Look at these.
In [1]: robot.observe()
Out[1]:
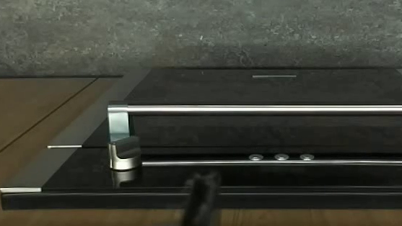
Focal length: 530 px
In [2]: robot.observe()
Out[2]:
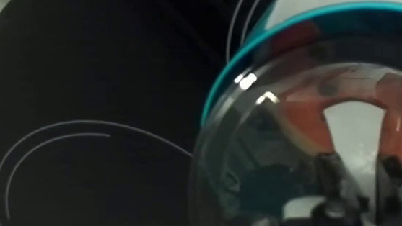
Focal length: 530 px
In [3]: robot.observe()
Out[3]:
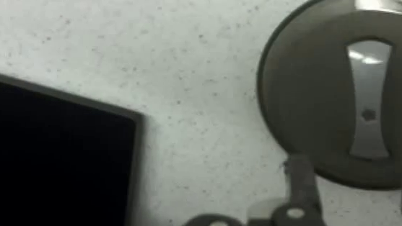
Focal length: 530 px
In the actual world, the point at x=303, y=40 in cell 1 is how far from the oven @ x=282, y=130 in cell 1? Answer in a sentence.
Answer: The point at x=303, y=40 in cell 1 and the oven @ x=282, y=130 in cell 1 sit about 56.6 cm from each other.
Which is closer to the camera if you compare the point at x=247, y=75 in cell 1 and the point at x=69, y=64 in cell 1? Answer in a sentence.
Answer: Out of the point at x=247, y=75 in cell 1 and the point at x=69, y=64 in cell 1, closest to the camera is the point at x=247, y=75 in cell 1.
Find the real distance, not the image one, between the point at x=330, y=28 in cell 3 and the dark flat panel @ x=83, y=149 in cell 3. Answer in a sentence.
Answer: In the real scene, the point at x=330, y=28 in cell 3 and the dark flat panel @ x=83, y=149 in cell 3 are separated by 15.2 cm, point to point.
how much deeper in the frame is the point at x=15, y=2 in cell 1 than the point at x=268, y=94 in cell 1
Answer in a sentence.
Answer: Seen from the camera, the point at x=15, y=2 in cell 1 lies further off than the point at x=268, y=94 in cell 1 by about 55.0 cm.
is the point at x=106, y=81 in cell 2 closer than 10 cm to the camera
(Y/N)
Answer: N.
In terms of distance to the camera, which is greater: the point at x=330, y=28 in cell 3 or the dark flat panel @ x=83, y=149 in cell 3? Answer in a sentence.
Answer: Between the dark flat panel @ x=83, y=149 in cell 3 and the point at x=330, y=28 in cell 3, the one that lies farther from the camera is the dark flat panel @ x=83, y=149 in cell 3.
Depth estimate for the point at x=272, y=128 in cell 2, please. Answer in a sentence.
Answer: The point at x=272, y=128 in cell 2 is at a depth of 16.4 cm.
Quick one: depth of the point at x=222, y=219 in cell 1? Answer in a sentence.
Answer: The distance between the lens and the point at x=222, y=219 in cell 1 is 52.5 cm.
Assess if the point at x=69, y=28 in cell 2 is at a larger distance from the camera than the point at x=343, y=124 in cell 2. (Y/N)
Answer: Y.
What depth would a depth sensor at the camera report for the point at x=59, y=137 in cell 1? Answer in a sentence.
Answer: From the lens, the point at x=59, y=137 in cell 1 is about 73.4 cm away.
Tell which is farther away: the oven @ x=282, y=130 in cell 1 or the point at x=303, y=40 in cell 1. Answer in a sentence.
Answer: Between the oven @ x=282, y=130 in cell 1 and the point at x=303, y=40 in cell 1, the one lying at greater depth is the point at x=303, y=40 in cell 1.
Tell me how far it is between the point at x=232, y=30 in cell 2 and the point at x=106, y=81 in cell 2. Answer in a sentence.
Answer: The 3D distance between the point at x=232, y=30 in cell 2 and the point at x=106, y=81 in cell 2 comes to 7.8 cm.
